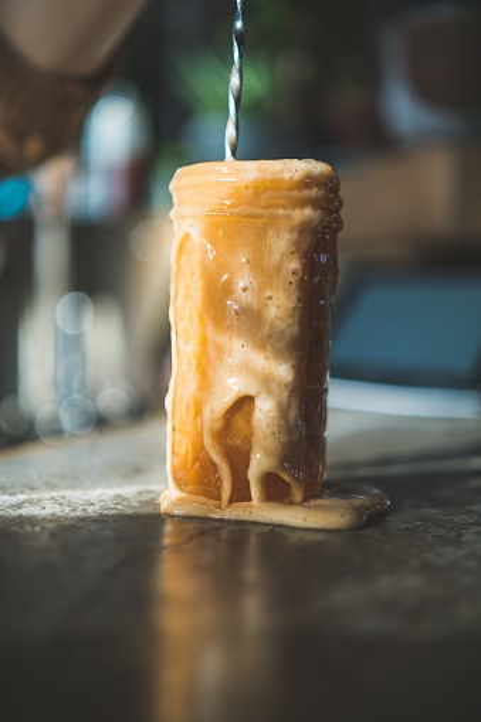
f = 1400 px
| the caramel-colored liquid at (250,336) grip opening (meters) | 0.059 |
| the caramel-colored liquid at (250,336) to the foam puddle on counter at (300,515) straight line (meters) | 0.070 |
| real length of the caramel-colored liquid at (250,336) (meters) | 0.136 |
| depth of the caramel-colored liquid at (250,336) (meters) | 0.534 |
| depth reading for the foam puddle on counter (meters) | 0.529 |
